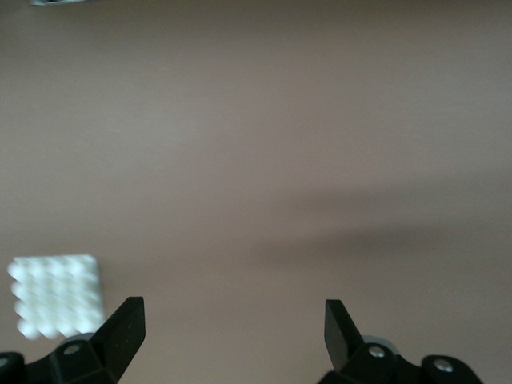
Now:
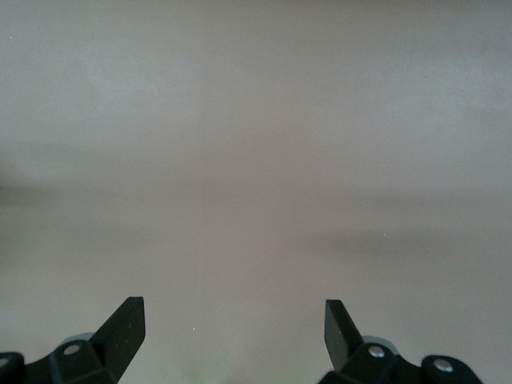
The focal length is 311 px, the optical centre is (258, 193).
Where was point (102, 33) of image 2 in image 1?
[253, 97]
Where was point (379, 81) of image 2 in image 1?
out of view
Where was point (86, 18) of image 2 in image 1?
[233, 84]
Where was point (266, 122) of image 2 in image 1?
[455, 167]
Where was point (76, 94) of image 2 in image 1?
[226, 169]
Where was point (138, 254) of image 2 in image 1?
[312, 346]
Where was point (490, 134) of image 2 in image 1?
out of view
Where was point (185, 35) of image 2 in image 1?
[349, 84]
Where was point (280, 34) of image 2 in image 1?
[462, 65]
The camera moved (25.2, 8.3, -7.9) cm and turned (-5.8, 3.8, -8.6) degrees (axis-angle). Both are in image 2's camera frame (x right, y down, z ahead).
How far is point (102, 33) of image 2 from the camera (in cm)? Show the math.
Match in image 1: (253, 97)
Lens distortion: small
Without the rotation = (253, 97) rotated by (5.8, -3.8, 8.6) degrees = (249, 60)
Parallax in x = 249 - 102 = 147 px
Pixels from centre = 249 - 258 = -9 px
Depth = (focal length * move right - pixels from centre * move ahead) / parallax = (311 * 25.2 - (-9) * (-7.9)) / 147 = (7837.2 - 71.1) / 147 = 7766.1 / 147 = 52.8 cm
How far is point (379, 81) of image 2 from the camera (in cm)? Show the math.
Match in image 1: out of view, so can't triangulate
Estimated depth ~ 52.8 cm
